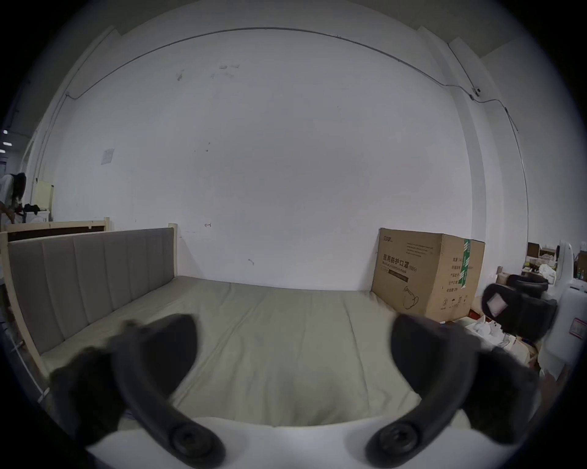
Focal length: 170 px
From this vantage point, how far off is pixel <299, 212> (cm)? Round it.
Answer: 117
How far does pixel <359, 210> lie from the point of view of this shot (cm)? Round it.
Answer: 120
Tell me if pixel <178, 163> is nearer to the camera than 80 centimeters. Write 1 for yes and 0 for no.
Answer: 0
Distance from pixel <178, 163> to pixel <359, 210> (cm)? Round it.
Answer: 141
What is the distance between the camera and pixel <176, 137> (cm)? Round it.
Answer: 104
